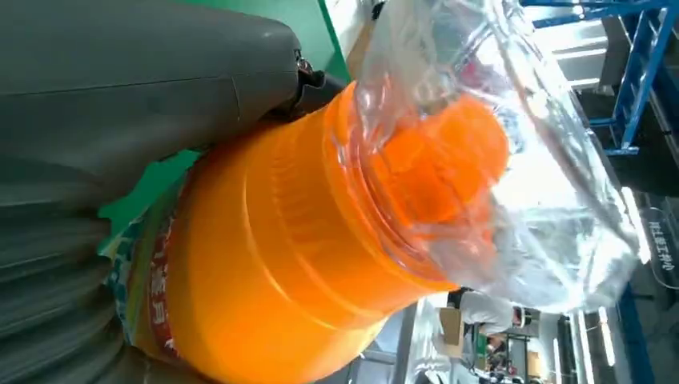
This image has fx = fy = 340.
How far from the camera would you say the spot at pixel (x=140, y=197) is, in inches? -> Approximately 11.9 inches
